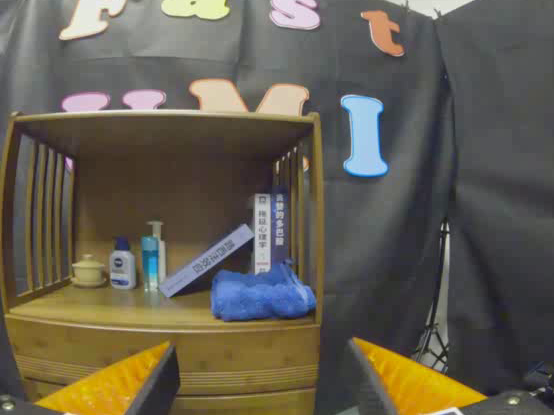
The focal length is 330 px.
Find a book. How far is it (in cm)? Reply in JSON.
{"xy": [204, 262], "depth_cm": 66.8}
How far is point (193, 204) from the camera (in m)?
0.83
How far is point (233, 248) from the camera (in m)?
0.68
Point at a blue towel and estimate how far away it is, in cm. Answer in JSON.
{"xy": [262, 295], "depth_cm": 50.0}
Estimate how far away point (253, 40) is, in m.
0.89
